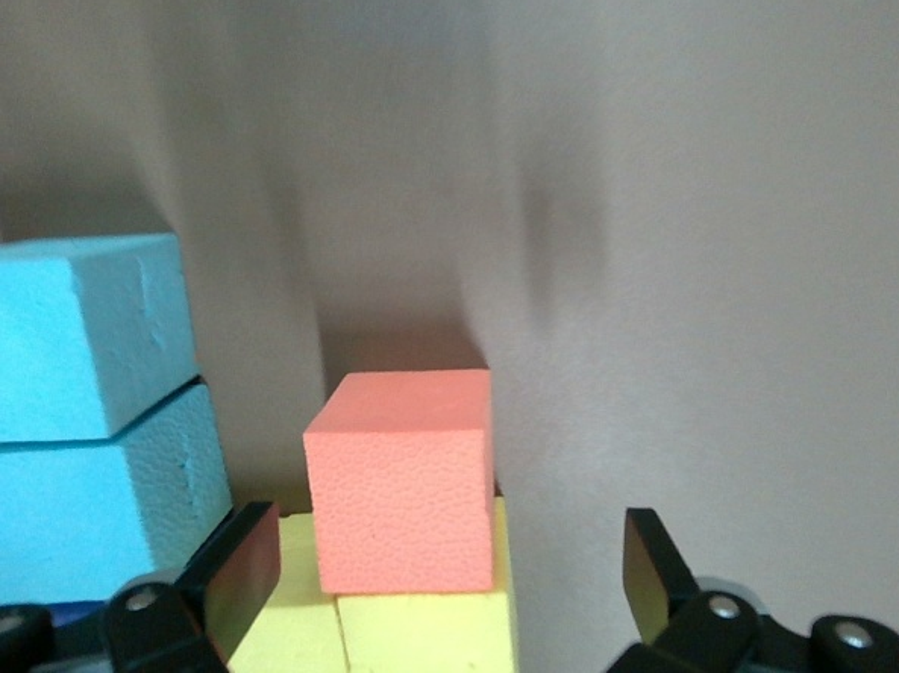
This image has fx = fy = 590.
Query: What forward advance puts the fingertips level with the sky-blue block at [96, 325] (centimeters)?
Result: 2.5 cm
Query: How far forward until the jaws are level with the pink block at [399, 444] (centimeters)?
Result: 1.6 cm
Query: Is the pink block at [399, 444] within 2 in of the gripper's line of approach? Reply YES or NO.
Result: YES
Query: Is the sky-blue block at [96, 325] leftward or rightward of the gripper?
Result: Left
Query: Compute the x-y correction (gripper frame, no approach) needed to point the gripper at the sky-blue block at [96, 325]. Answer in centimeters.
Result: 11.4 cm to the left / 5.7 cm up
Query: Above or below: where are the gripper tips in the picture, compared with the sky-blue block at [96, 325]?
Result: Below
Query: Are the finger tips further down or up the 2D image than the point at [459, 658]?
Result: Up
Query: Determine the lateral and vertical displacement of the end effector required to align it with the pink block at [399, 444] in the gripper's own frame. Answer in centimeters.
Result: 1.7 cm to the left / 2.2 cm up
